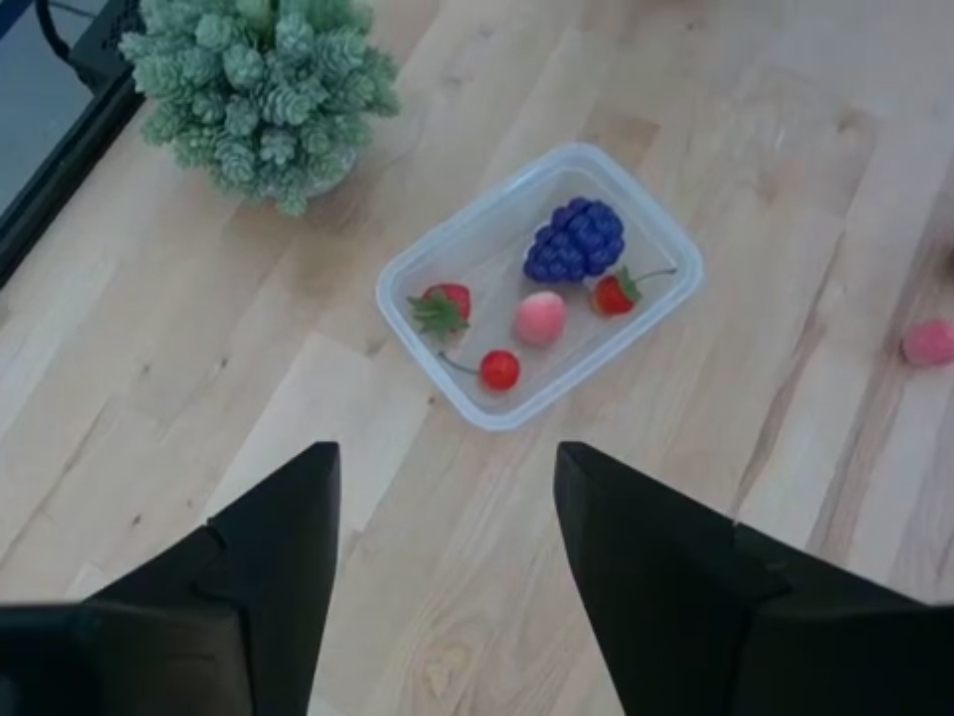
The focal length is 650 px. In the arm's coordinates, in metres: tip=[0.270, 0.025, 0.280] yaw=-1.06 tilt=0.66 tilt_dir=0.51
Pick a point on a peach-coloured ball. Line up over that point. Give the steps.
Peach-coloured ball: pixel (541, 311)
Spot straight below the gripper: (415, 544)
Gap right in the image ≈ 0.078 m
Gap up in the image ≈ 0.136 m
Image right, in the arm's axes = (cos(yaw), sin(yaw)) = (cos(-1.06), sin(-1.06)) = (0.489, -0.872)
Image up, in the arm's axes = (-sin(yaw), cos(yaw)) = (0.872, 0.489)
Move = gap right × image right + gap up × image up = 0.078 × (0.489, -0.872) + 0.136 × (0.872, 0.489) = (0.157, -0.002) m
New position = tip + move = (0.270, 0.025) + (0.157, -0.002) = (0.427, 0.023) m
Distance to move = √(0.157² + (-0.002)²) = 0.157 m
Lined up before moving (within 0.02 m)? 0.157 ≥ 0.02, so no
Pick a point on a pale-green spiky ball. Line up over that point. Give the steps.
Pale-green spiky ball: pixel (263, 76)
Spot straight below the gripper: (415, 544)
Gap right in the image ≈ -0.079 m
Gap up in the image ≈ 0.233 m
Image right, in the arm's axes = (cos(yaw), sin(yaw)) = (cos(-1.06), sin(-1.06)) = (0.489, -0.872)
Image up, in the arm's axes = (-sin(yaw), cos(yaw)) = (0.872, 0.489)
Move = gap right × image right + gap up × image up = -0.079 × (0.489, -0.872) + 0.233 × (0.872, 0.489) = (0.165, 0.183) m
New position = tip + move = (0.270, 0.025) + (0.165, 0.183) = (0.435, 0.208) m
Distance to move = √(0.165² + 0.183²) = 0.246 m
Lined up before moving (within 0.02 m)? 0.246 ≥ 0.02, so no
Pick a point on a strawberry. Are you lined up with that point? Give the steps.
Strawberry: pixel (440, 309)
Spot straight below the gripper: (415, 544)
Gap right in the image ≈ 0.017 m
Gap up in the image ≈ 0.138 m
Image right, in the arm's axes = (cos(yaw), sin(yaw)) = (cos(-1.06), sin(-1.06)) = (0.489, -0.872)
Image up, in the arm's axes = (-sin(yaw), cos(yaw)) = (0.872, 0.489)
Move = gap right × image right + gap up × image up = 0.017 × (0.489, -0.872) + 0.138 × (0.872, 0.489) = (0.129, 0.053) m
New position = tip + move = (0.270, 0.025) + (0.129, 0.053) = (0.399, 0.078) m
Distance to move = √(0.129² + 0.053²) = 0.139 m
Lined up (within 0.02 m)? 0.139 ≥ 0.02, so no
